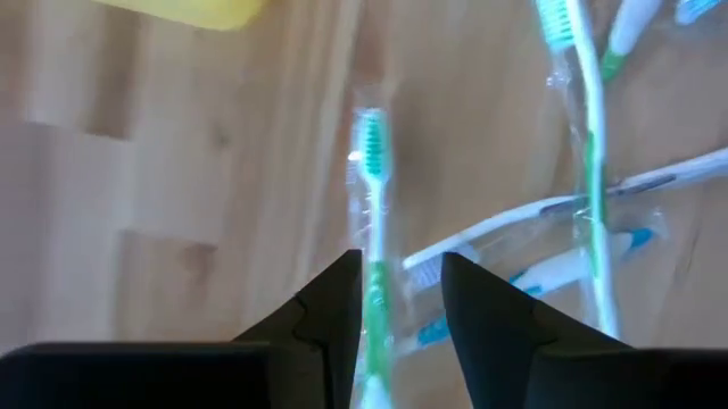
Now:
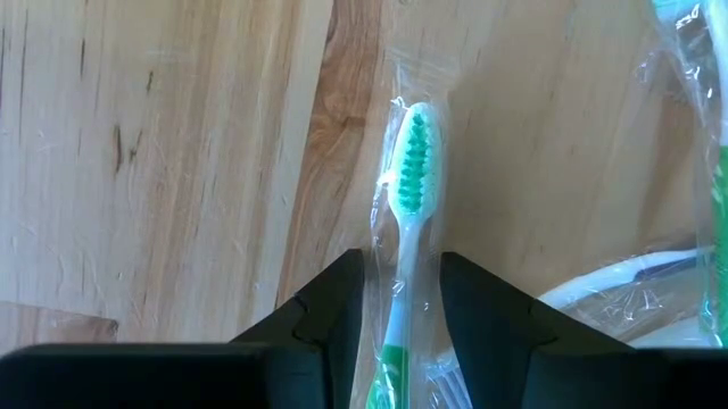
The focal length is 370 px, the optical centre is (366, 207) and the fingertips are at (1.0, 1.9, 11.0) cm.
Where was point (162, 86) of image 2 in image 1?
[244, 98]
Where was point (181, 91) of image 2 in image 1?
[256, 100]
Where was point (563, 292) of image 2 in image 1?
[492, 221]
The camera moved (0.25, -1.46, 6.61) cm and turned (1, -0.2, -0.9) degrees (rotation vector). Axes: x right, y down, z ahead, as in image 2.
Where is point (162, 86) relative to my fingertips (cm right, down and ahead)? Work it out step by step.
Same point in image 1: (244, 98)
Lens distortion: small
With the camera's turn undone = (244, 98) rotated by (-1, 0.2, 0.9) degrees = (248, 103)
Shift in x = 248 - 162 = 86 px
Pixels from centre = 248 - 366 = -118 px
Depth = (focal length * move right - pixels from centre * move ahead) / shift = (370 * 0.25 - (-118) * 6.61) / 86 = (92.5 - (-779.98)) / 86 = 872.48 / 86 = 10.1 cm
Right of the camera = (x - centre x) * depth / focal length = (162 - 366) * 10.1 / 370 = -5.6 cm
Down from the camera = (y - centre y) * depth / focal length = (86 - 207) * 10.1 / 370 = -3.3 cm
From the fingertips = (right, down, depth) - fingertips = (-5.6, -3.3, 10.1) - (1.0, 1.9, 11.0) = (-6.6, -5.2, -0.9) cm
If I closed now, would that point be between the fingertips? no
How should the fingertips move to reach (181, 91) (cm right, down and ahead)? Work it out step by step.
Same point in image 1: (256, 100)
Lens distortion: small
With the camera's turn undone = (256, 100) rotated by (-1, 0.2, 0.9) degrees = (260, 105)
Shift in x = 260 - 181 = 79 px
Pixels from centre = 260 - 366 = -106 px
Depth = (focal length * move right - pixels from centre * move ahead) / shift = (370 * 0.25 - (-106) * 6.61) / 79 = (92.5 - (-700.66)) / 79 = 793.16 / 79 = 10.0 cm
Right of the camera = (x - centre x) * depth / focal length = (181 - 366) * 10.0 / 370 = -5.0 cm
Down from the camera = (y - centre y) * depth / focal length = (91 - 207) * 10.0 / 370 = -3.1 cm
From the fingertips = (right, down, depth) - fingertips = (-5.0, -3.1, 10.0) - (1.0, 1.9, 11.0) = (-6.0, -5.0, -1.0) cm
If I closed now, would that point be between the fingertips? no
